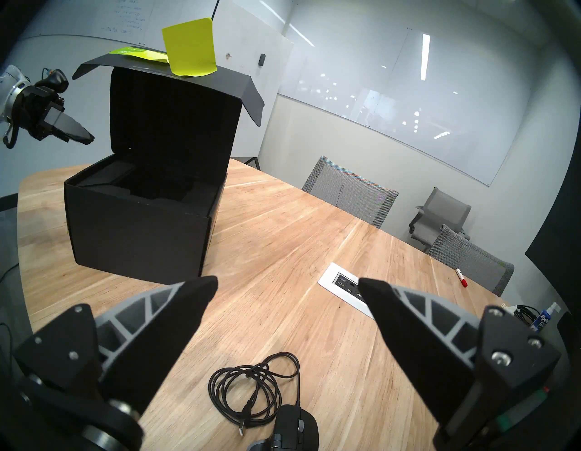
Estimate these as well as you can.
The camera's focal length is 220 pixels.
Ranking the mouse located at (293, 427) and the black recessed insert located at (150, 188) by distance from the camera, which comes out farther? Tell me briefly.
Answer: The black recessed insert.
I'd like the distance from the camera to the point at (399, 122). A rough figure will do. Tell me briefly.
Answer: It's roughly 227 cm from the lens.
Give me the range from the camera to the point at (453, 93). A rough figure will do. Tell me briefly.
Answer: The camera is 194 cm from the point at (453, 93).
